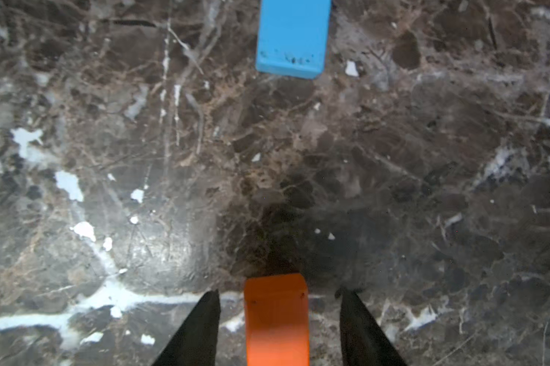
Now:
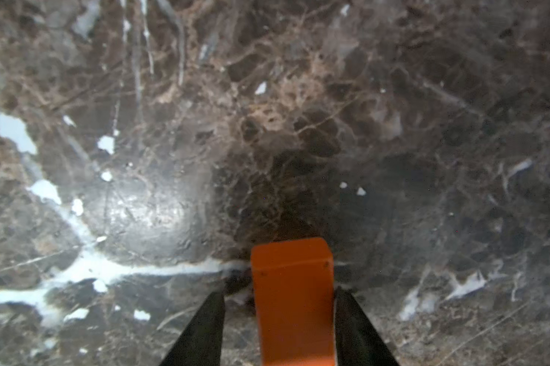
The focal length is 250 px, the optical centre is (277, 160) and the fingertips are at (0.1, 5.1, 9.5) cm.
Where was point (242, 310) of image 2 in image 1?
[233, 337]
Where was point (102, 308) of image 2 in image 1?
[115, 333]
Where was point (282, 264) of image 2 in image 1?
[267, 294]
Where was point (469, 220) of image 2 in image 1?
[418, 262]
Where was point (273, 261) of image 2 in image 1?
[261, 291]
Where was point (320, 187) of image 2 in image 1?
[299, 232]
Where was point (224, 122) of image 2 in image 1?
[227, 181]
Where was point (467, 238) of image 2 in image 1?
[417, 277]
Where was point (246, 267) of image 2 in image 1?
[238, 297]
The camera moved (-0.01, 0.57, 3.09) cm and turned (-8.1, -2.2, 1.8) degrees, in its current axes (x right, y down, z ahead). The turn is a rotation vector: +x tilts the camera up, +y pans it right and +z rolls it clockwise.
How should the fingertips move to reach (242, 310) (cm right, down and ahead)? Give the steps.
Match in image 1: (233, 337)
Lens distortion: small, but non-square pixels can throw off triangulation
Estimated depth ~ 10.7 cm
Right of the camera ~ -1.5 cm
Down from the camera ~ 6.0 cm
Offset = (right, down, depth) - fingertips = (-1.5, 6.0, 10.7) - (0.1, 5.1, 9.5) = (-1.6, 0.9, 1.2) cm
Between the fingers? maybe
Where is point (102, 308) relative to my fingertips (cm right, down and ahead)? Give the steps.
Match in image 1: (115, 333)
Lens distortion: small
Corrected for the turn = (115, 333) rotated by (8.1, 2.2, -1.8) degrees = (145, 286)
Shift in x = 145 - 102 = 43 px
Pixels from centre = 145 - 277 = -132 px
Depth = (focal length * move right - pixels from centre * move ahead) / shift = (250 * (-0.01) - (-132) * 3.09) / 43 = (-2.5 - (-407.88)) / 43 = 405.38 / 43 = 9.4 cm
Right of the camera ~ -6.6 cm
Down from the camera ~ 5.2 cm
Offset = (right, down, depth) - fingertips = (-6.6, 5.2, 9.4) - (0.1, 5.1, 9.5) = (-6.7, 0.1, -0.1) cm
Between the fingers? no
